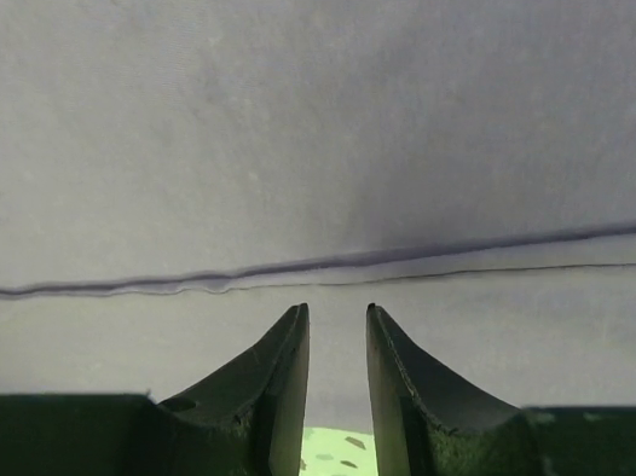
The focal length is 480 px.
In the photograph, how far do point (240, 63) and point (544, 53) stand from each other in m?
0.078

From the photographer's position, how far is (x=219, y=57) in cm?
13.4

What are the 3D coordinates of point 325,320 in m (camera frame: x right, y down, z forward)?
(0.003, 0.034, 0.194)

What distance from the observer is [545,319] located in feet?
0.531

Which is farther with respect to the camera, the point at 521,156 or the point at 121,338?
the point at 121,338

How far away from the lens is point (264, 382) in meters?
0.085

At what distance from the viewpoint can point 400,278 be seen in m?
0.168

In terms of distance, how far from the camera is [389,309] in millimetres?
180

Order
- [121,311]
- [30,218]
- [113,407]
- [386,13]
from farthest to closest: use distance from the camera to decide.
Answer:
1. [121,311]
2. [30,218]
3. [386,13]
4. [113,407]

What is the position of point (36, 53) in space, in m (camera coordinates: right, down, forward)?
(-0.085, -0.056, 0.149)

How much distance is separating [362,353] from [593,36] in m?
0.142

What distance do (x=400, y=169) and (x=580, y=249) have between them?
6.0 cm

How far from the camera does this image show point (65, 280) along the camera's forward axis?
0.225 metres

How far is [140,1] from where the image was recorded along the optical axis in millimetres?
130

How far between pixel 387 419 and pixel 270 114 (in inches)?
3.60

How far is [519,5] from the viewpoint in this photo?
10.6 centimetres

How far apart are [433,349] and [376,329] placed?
0.078 m

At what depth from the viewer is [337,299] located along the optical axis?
0.184 m

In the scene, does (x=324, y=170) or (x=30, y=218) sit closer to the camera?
(x=324, y=170)

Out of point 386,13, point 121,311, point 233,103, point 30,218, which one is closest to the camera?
point 386,13

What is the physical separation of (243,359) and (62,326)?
19.9 cm

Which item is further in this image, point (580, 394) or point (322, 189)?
point (580, 394)

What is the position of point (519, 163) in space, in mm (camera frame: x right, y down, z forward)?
(55, -20, 129)
